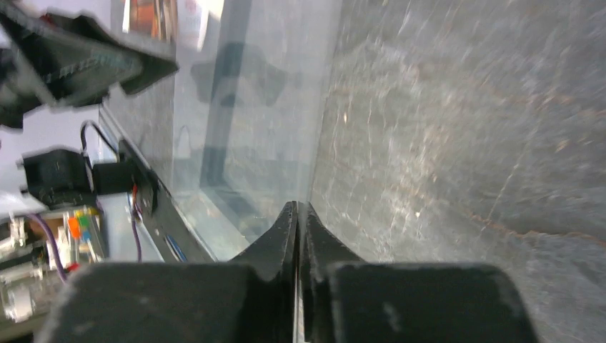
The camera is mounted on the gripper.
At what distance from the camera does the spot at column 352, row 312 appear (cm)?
3.0
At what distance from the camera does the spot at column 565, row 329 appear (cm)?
13.7
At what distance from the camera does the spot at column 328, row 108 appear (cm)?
22.4
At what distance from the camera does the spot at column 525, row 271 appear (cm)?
14.6
